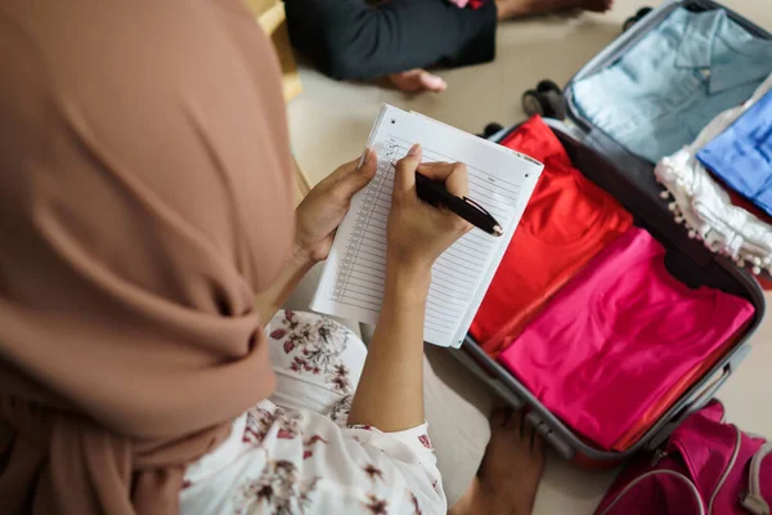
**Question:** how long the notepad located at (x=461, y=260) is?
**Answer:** roughly 8.7 inches

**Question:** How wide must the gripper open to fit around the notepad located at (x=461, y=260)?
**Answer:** roughly 6.0 inches

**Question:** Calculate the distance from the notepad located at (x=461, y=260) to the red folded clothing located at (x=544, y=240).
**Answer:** roughly 10.5 inches

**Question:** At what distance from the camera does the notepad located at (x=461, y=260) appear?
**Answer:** roughly 33.8 inches

